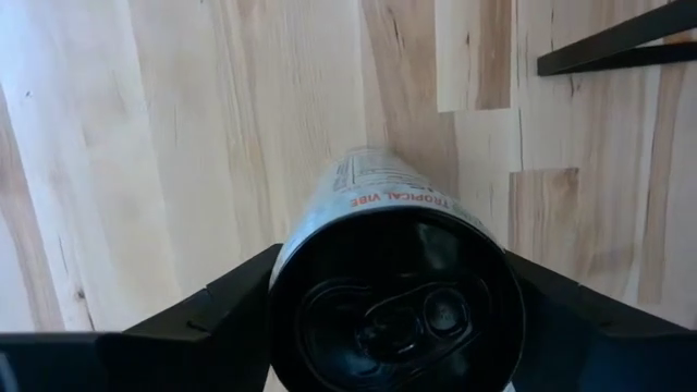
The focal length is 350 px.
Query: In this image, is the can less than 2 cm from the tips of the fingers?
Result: no
